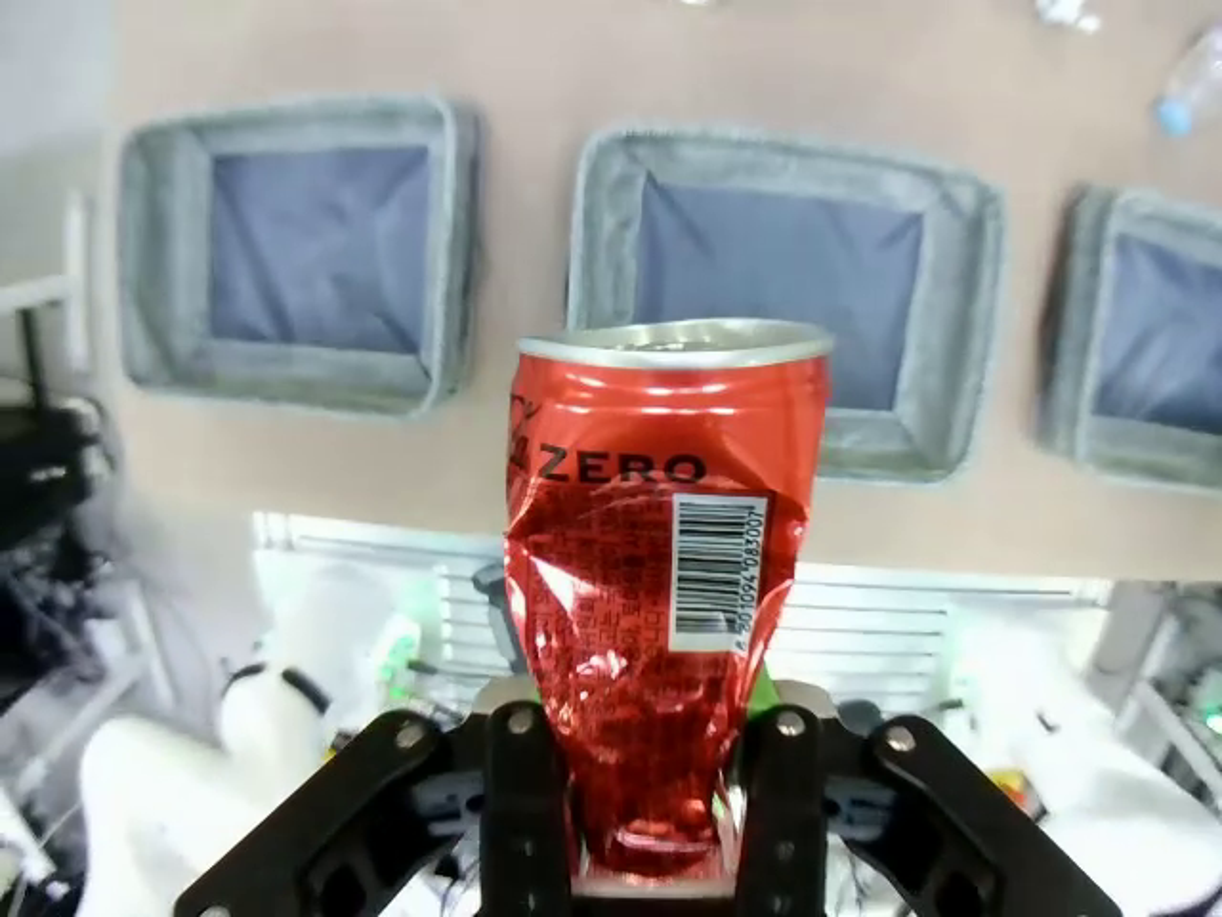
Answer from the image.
In this image, is the label located at (718, 530) narrower than 3cm? -> yep
Let me know the depth of the dented red soda can located at (663, 440). Give it in centimetres. Round it. -> 9cm
